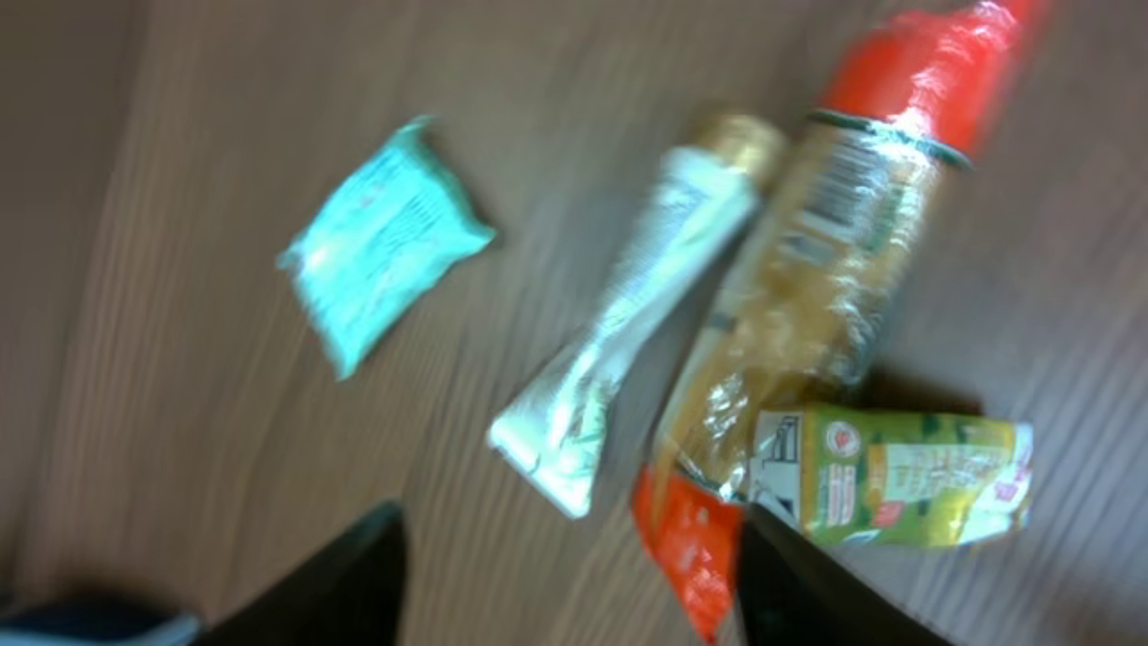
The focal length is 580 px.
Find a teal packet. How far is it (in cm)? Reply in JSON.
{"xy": [397, 226], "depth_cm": 31.6}
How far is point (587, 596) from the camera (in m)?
0.353
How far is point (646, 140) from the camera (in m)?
0.315
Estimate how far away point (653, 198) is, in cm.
29.2
